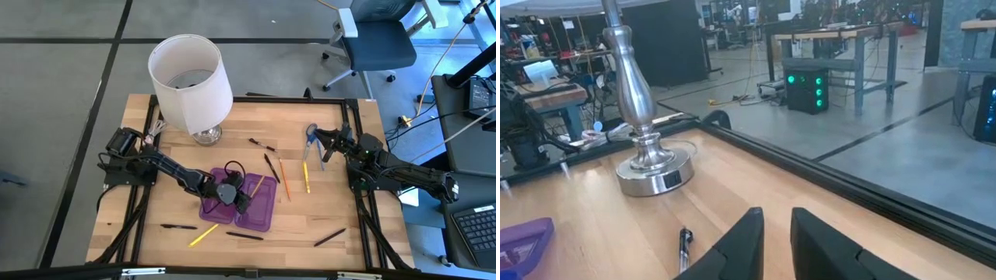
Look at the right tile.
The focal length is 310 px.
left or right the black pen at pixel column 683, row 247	left
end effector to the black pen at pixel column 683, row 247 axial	20.5 centimeters
